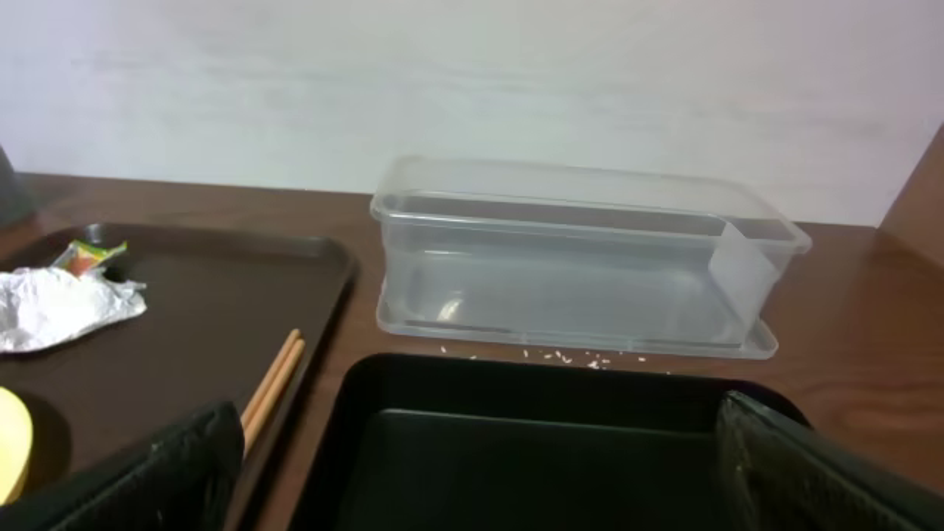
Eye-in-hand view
(1) what in-plane offset gets the end effector aligned with the black tray seen at <474, 444> in the wrist cam view
Give it in cm. Use a full sentence.
Solution: In the plane normal to the approach direction, the tool must move to align with the black tray seen at <474, 444> by 0.3 centimetres to the right and 15.1 centimetres down.
(2) Does the TCP fall short of the black tray seen at <474, 444> after 27 centimetres along its heading? Answer yes or no.
Solution: No.
